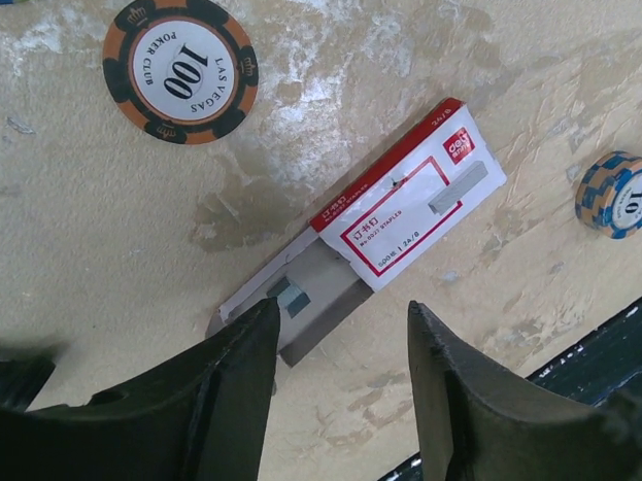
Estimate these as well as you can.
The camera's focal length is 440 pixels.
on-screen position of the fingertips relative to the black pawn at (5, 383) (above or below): above
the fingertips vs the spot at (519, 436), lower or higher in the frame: higher
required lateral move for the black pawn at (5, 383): left
